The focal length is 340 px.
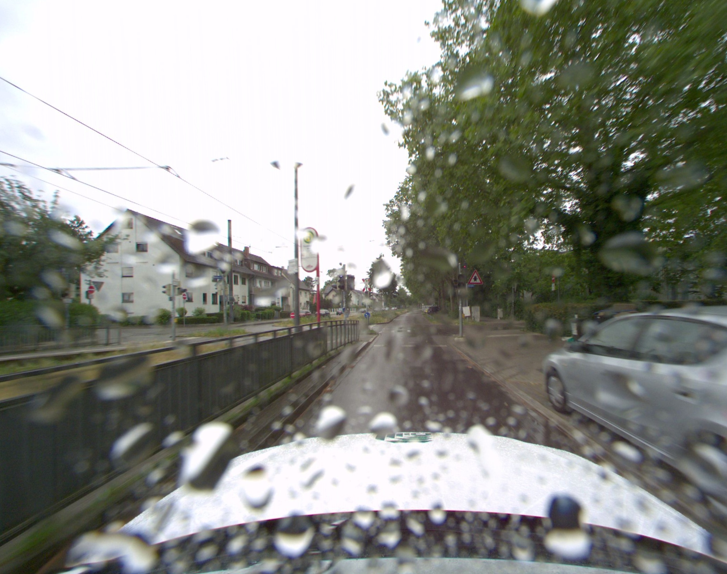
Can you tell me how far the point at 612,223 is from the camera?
11.5m

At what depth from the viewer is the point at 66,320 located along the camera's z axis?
1948 cm

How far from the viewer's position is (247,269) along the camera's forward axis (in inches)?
2095

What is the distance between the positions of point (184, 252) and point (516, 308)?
36.0 meters

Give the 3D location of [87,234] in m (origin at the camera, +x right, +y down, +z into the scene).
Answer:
(-16.76, -3.09, 22.94)

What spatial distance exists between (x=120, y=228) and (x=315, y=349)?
41506mm

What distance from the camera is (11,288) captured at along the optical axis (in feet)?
68.0

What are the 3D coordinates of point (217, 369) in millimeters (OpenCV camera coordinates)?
(-1610, 917, 3938)

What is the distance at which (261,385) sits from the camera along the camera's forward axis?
505 cm

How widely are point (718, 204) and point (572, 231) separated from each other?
670 cm

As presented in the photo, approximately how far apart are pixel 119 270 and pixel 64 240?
21.8 metres

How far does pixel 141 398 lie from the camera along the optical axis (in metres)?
2.89

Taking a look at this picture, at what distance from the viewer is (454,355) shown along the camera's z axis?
10515 mm

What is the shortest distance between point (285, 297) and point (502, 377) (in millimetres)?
66353

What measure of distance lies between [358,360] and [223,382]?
5.76 m

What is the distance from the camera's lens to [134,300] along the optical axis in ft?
130

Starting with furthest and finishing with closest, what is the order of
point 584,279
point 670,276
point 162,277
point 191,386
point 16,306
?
1. point 162,277
2. point 670,276
3. point 16,306
4. point 584,279
5. point 191,386

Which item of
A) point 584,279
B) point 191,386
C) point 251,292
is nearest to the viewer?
point 191,386

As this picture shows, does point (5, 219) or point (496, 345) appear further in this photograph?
point (5, 219)

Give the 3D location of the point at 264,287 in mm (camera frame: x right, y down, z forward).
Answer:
(-16540, 130, 60208)

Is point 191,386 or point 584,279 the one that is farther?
point 584,279

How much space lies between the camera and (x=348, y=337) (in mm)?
12707

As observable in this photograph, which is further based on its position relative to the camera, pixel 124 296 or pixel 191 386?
pixel 124 296
